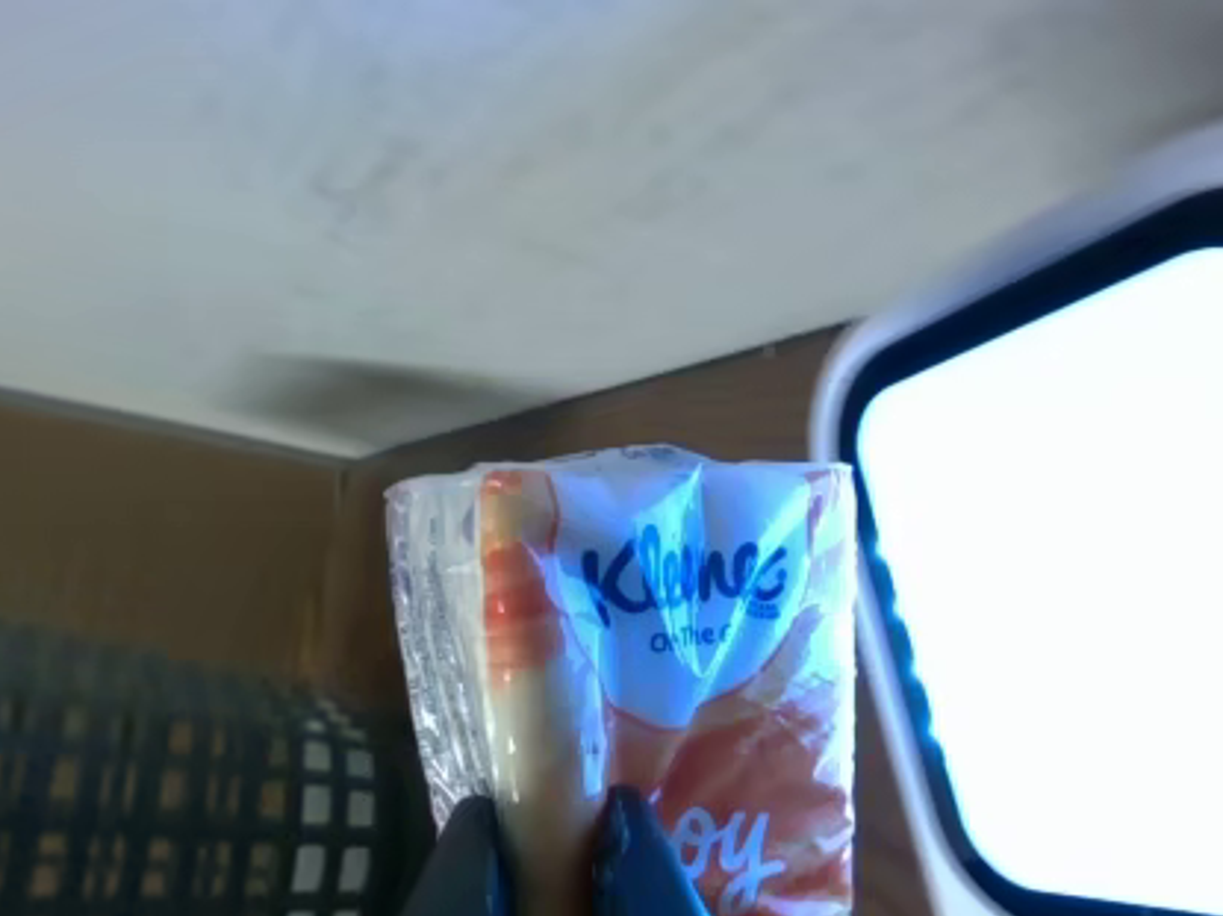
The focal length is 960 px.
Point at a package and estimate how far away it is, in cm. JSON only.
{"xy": [626, 578], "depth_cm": 8.5}
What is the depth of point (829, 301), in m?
0.270
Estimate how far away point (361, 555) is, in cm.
78.8
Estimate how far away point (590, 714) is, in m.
0.082
